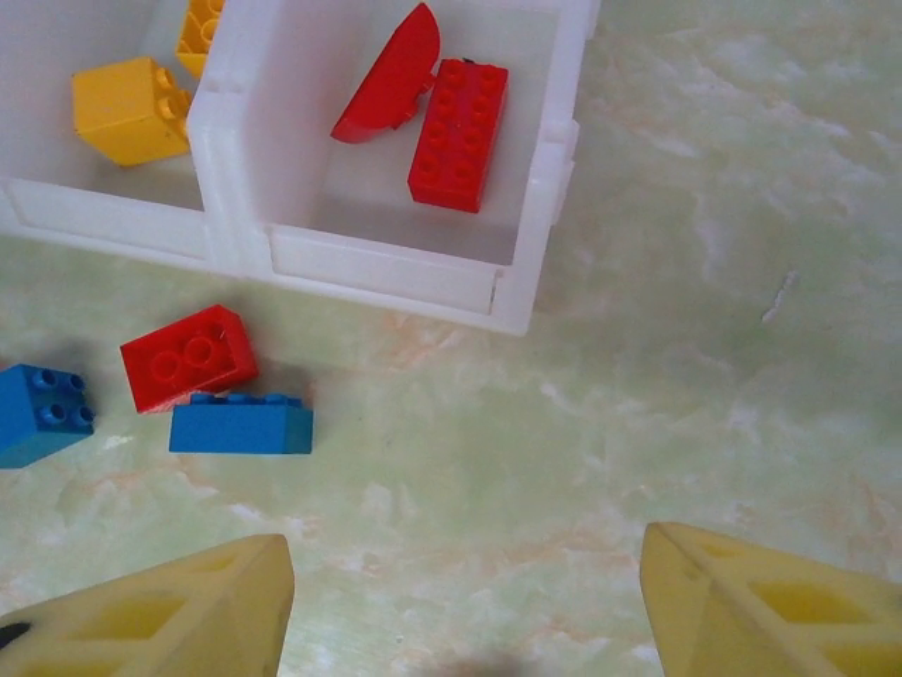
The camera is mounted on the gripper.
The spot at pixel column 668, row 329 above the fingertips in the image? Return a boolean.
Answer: True.
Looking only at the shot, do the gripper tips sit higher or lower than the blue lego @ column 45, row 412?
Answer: In the shot, the gripper tips appear lower than the blue lego @ column 45, row 412.
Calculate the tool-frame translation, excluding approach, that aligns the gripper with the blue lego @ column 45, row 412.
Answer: Move the gripper 6.9in to the left and 2.0in down.
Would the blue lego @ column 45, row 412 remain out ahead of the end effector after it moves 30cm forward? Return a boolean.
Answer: False
